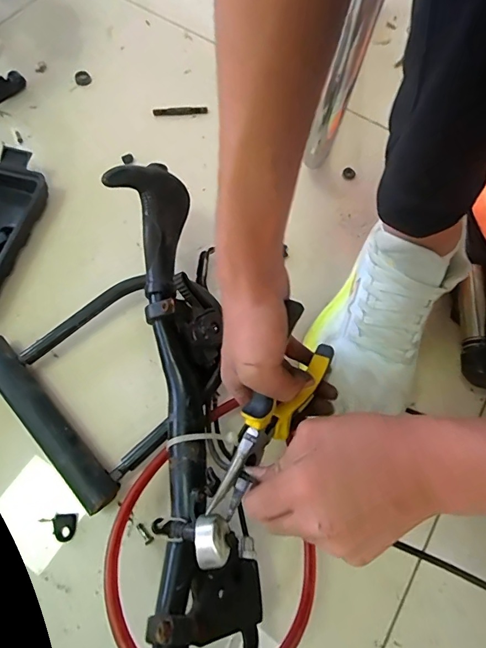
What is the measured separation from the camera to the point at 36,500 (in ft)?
1.201

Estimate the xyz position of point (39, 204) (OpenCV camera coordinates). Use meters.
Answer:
(-0.226, -0.133, 0.455)

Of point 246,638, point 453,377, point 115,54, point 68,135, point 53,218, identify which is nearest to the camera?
point 246,638

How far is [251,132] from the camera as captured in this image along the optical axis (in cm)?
23.1

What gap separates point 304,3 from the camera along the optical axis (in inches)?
8.01

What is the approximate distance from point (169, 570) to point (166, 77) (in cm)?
59.0

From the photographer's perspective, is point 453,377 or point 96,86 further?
point 96,86

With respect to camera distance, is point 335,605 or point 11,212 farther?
point 11,212

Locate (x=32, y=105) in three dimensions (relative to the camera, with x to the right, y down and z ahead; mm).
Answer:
(-276, -286, 536)

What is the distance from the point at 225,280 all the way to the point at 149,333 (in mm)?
195

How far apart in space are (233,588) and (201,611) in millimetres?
29

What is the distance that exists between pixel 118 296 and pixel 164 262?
2.82 inches

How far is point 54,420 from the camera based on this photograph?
36.1 cm

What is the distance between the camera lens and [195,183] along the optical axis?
50.3cm

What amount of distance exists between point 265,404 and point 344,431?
0.197 ft

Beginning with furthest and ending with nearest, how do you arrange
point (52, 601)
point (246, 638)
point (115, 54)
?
point (115, 54), point (52, 601), point (246, 638)

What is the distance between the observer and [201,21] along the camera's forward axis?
0.606 metres

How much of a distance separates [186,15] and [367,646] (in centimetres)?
79.5

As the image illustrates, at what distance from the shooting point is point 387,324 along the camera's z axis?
13.71 inches

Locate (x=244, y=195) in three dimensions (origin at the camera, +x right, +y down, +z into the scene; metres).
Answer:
(0.001, -0.077, 0.243)

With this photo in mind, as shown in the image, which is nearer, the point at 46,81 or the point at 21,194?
the point at 21,194

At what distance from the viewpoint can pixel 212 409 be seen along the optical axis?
0.383 metres

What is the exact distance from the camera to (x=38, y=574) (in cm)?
34.2
